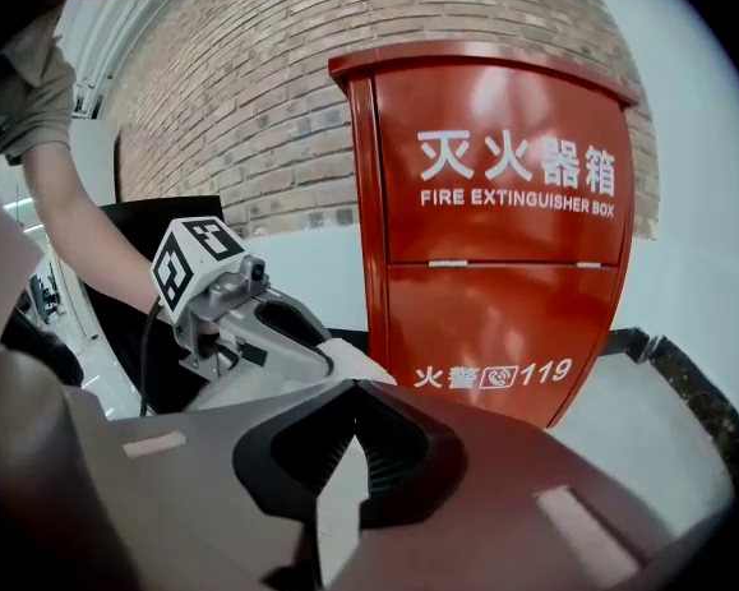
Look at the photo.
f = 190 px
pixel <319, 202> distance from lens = 44 cm.
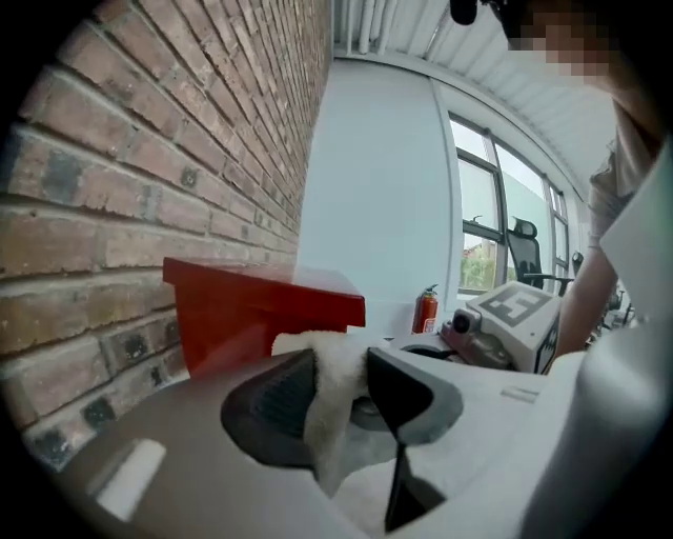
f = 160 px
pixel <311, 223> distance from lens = 98 cm.
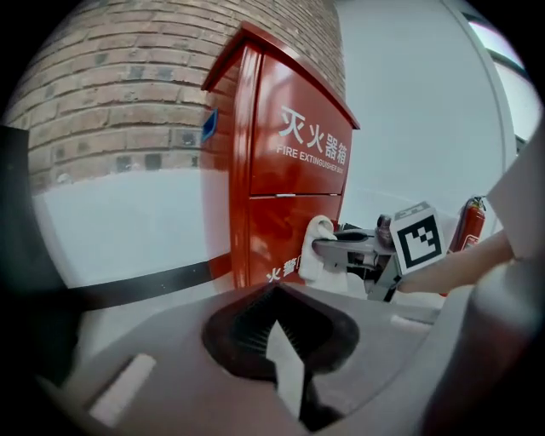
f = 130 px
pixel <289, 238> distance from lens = 22 cm.
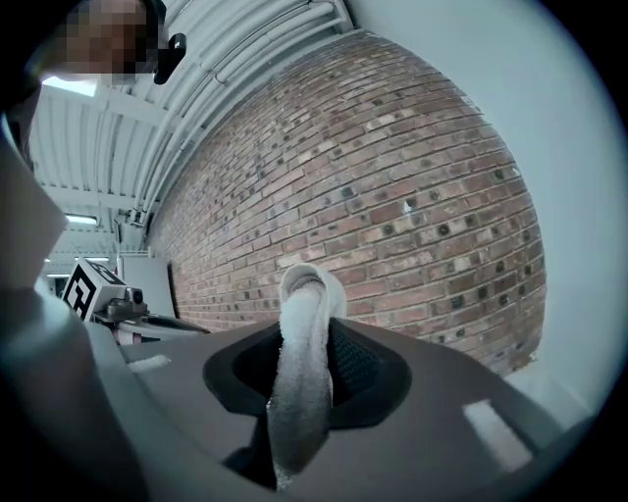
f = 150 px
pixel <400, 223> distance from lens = 44 cm.
